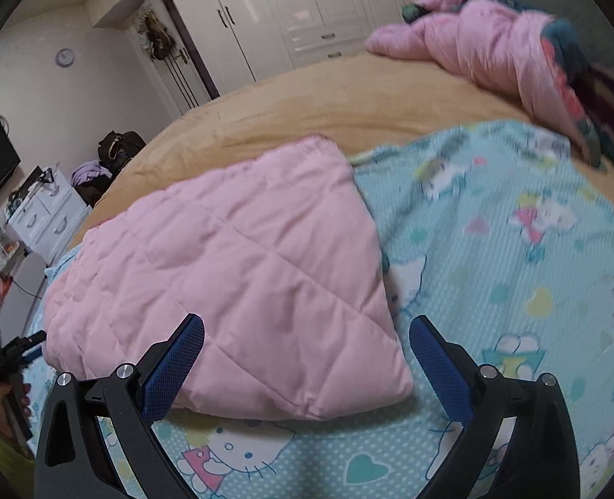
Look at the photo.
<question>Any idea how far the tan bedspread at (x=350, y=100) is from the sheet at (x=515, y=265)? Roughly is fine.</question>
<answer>57 centimeters</answer>
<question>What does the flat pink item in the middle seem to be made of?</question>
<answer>It seems to be made of soft quilted fabric.</answer>
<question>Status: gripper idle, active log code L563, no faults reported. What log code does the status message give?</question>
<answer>The status message gives log code L563.</answer>
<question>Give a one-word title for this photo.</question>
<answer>Bedroom</answer>
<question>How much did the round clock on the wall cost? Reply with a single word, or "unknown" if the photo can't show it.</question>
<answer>Unknown</answer>
